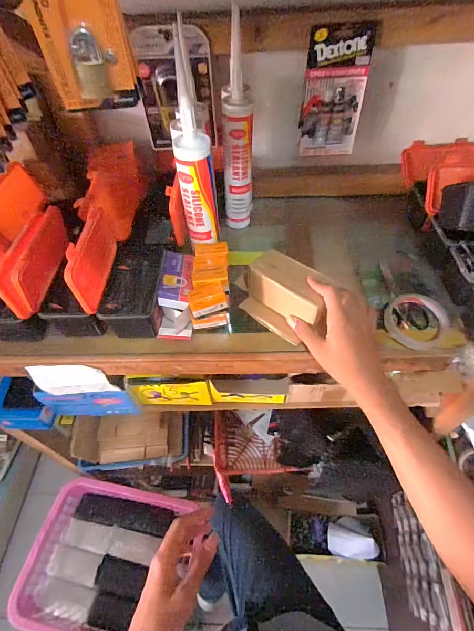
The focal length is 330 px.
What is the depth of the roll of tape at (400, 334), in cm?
48.9
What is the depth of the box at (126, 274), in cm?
48.4
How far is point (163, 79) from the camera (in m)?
0.538
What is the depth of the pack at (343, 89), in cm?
54.2
